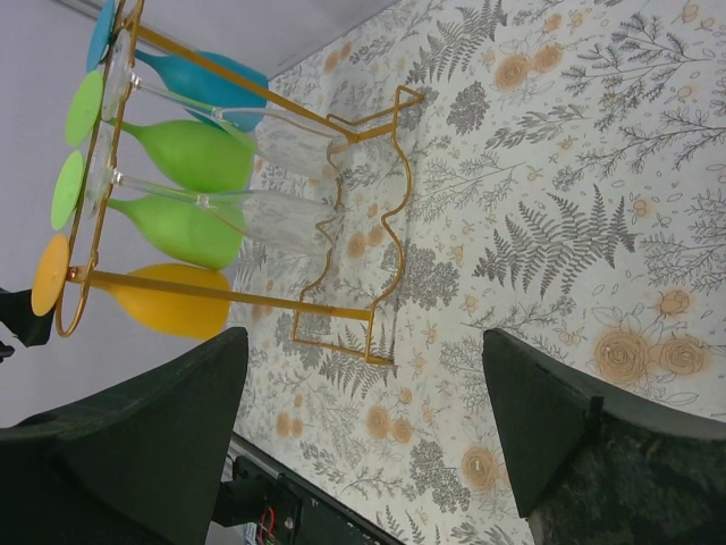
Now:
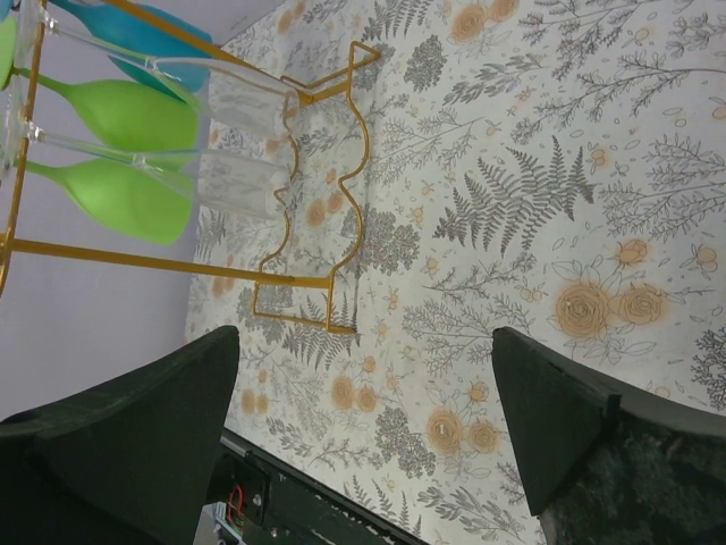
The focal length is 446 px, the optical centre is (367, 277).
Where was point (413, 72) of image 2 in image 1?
[456, 115]
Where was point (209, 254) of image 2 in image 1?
[249, 278]
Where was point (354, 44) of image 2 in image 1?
[400, 89]
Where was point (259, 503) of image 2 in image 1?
[290, 526]
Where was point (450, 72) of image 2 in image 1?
[493, 117]
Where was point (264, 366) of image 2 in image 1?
[300, 390]
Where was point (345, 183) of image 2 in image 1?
[387, 219]
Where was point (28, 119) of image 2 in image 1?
[114, 167]
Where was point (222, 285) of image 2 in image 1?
[262, 309]
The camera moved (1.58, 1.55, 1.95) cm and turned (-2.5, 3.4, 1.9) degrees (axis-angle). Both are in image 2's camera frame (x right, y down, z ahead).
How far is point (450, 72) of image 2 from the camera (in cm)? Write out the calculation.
Match in image 1: (493, 117)
Lens distortion: small
With the camera's turn undone = (493, 117) rotated by (2.5, -3.4, -1.9) degrees = (461, 94)
Shift in y = 94 - 72 = 22 px
Pixels from centre = 94 - 277 = -183 px
Depth = (focal length * move down - pixels from centre * move ahead) / shift = (446 * 1.55 - (-183) * 1.95) / 22 = (691.3 - (-356.85)) / 22 = 1048.15 / 22 = 47.6 cm
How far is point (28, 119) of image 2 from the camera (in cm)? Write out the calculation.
Match in image 1: (114, 167)
Lens distortion: small
With the camera's turn undone = (114, 167) rotated by (2.5, -3.4, -1.9) degrees = (70, 151)
Shift in x = 70 - 28 = 42 px
Pixels from centre = 70 - 367 = -297 px
Depth = (focal length * move right - pixels from centre * move ahead) / shift = (446 * 1.58 - (-297) * 1.95) / 42 = (704.68 - (-579.15)) / 42 = 1283.83 / 42 = 30.6 cm
